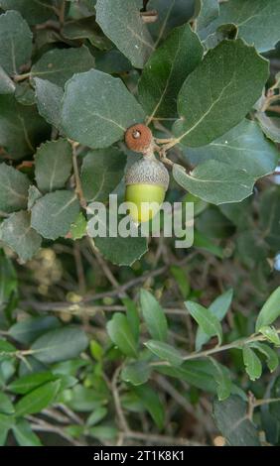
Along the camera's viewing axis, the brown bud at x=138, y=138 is 328mm out.
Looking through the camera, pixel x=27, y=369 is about 431mm away.
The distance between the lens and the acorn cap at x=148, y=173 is 328mm.
